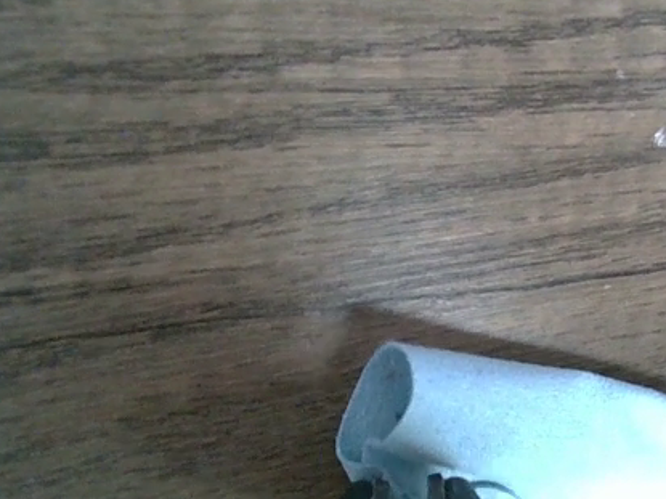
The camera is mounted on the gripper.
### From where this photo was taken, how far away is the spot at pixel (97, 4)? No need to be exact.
Roughly 8 centimetres

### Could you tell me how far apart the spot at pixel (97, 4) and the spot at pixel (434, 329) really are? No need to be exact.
Roughly 6 centimetres

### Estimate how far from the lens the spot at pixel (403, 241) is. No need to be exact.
Roughly 9 centimetres

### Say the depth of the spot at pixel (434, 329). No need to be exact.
Roughly 9 centimetres

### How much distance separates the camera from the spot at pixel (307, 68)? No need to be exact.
Roughly 8 centimetres

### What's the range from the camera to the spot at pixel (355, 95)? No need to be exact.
Roughly 8 centimetres

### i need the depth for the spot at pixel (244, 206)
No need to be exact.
Roughly 8 centimetres

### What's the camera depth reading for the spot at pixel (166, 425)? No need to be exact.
Roughly 9 centimetres

